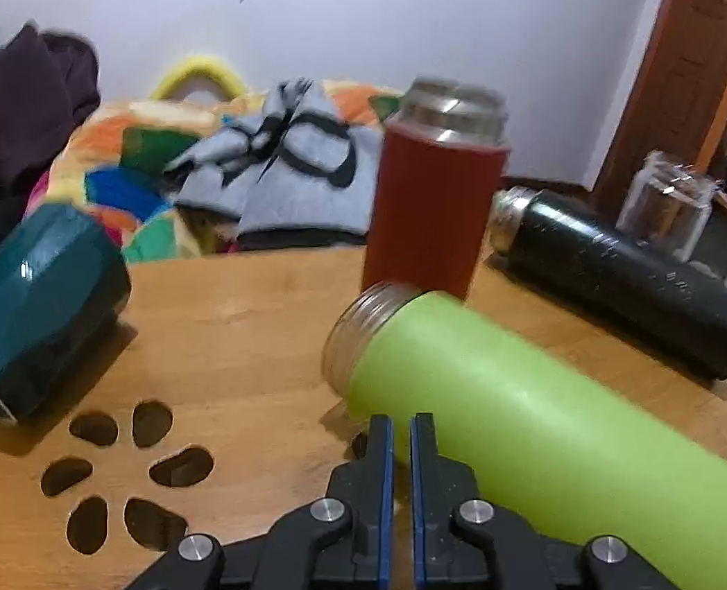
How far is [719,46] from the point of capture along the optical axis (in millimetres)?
1275

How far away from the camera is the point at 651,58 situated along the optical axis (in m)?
1.711

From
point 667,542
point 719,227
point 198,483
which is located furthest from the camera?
point 719,227

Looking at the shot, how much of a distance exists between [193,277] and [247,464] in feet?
0.450

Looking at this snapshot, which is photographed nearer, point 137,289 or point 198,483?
point 198,483

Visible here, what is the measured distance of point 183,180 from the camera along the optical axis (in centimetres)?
48.7

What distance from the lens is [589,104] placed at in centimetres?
201.7

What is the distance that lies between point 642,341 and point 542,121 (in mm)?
2143

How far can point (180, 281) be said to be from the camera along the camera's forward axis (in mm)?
246

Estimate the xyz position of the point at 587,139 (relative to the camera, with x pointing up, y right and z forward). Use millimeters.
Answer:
(959, 1312, 2175)

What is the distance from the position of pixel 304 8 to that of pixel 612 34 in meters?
1.657

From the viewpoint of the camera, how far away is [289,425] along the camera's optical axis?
17.4 cm

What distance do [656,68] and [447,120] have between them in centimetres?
248.3

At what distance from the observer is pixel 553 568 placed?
0.204 ft

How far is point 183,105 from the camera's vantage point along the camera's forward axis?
805mm

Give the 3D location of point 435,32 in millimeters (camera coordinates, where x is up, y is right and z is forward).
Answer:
(1137, 278, 1566)

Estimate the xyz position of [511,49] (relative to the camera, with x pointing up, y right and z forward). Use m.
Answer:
(1.183, 0.668, 1.698)

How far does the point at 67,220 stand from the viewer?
160 millimetres

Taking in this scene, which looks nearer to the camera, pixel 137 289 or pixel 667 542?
pixel 667 542

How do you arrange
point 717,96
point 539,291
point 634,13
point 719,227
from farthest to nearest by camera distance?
point 634,13 > point 717,96 > point 719,227 > point 539,291

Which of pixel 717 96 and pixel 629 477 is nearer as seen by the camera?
pixel 629 477

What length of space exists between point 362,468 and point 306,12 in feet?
5.681

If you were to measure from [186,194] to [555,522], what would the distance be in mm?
477
